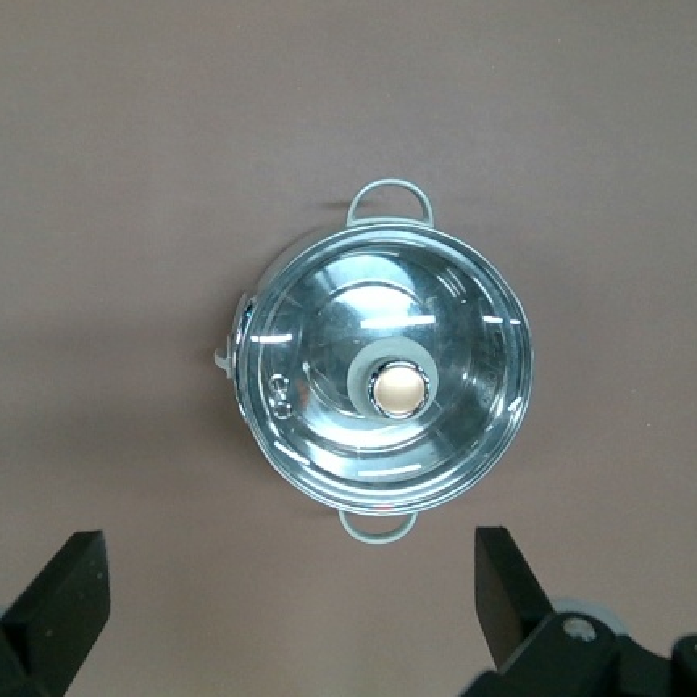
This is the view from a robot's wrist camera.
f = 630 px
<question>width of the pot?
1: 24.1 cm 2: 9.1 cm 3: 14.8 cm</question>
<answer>1</answer>
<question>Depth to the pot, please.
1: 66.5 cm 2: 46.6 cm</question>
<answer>2</answer>
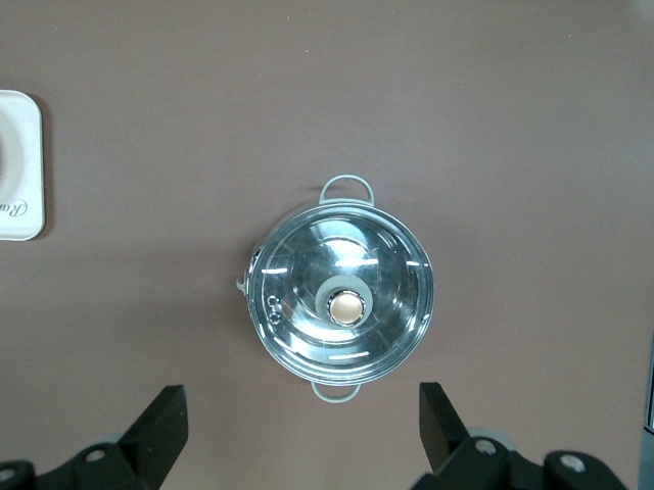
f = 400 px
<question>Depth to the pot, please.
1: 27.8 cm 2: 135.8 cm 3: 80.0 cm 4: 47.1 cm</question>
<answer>4</answer>
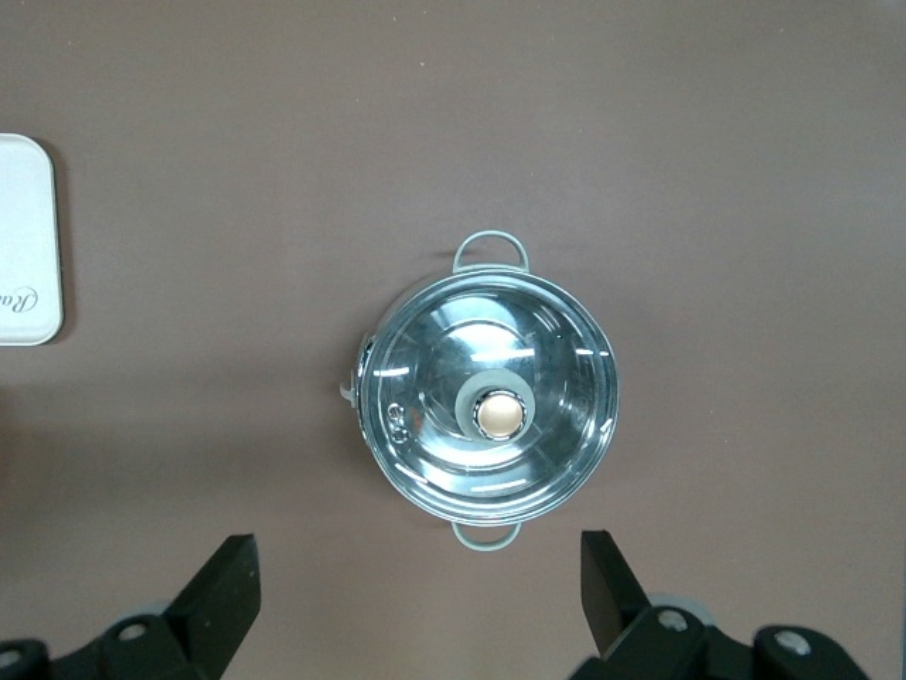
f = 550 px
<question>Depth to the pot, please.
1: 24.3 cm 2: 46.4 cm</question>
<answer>2</answer>
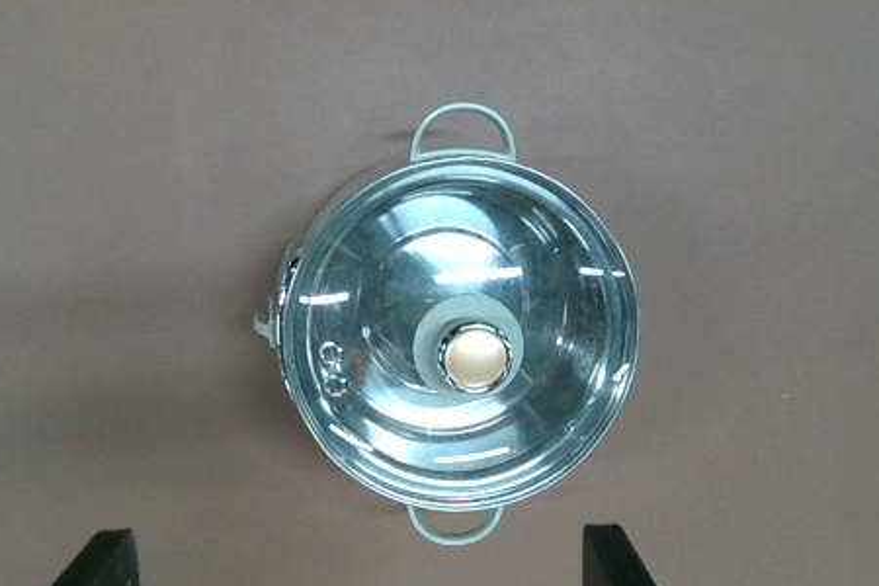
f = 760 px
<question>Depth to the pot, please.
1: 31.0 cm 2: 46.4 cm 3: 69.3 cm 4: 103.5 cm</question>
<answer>2</answer>
